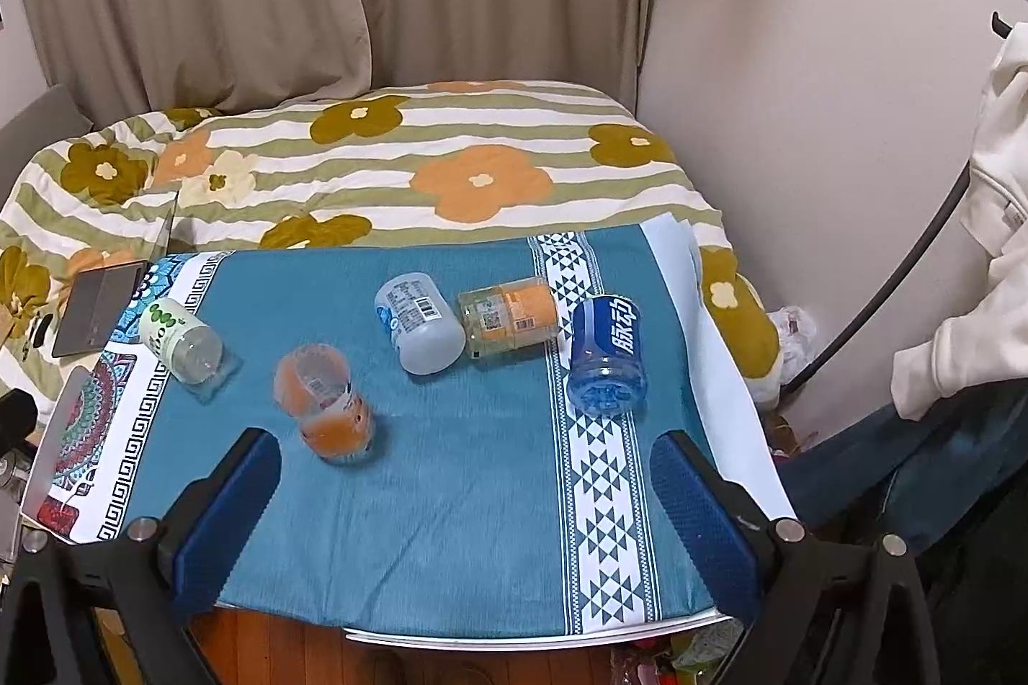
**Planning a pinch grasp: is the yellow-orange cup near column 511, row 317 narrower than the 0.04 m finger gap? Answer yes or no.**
no

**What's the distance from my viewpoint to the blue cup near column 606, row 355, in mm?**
326 mm

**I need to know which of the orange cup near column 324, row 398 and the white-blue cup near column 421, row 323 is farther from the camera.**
the white-blue cup

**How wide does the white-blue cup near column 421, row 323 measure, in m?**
0.056 m

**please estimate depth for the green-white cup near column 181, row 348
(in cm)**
35.3 cm

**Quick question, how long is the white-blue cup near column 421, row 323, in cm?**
9.0 cm

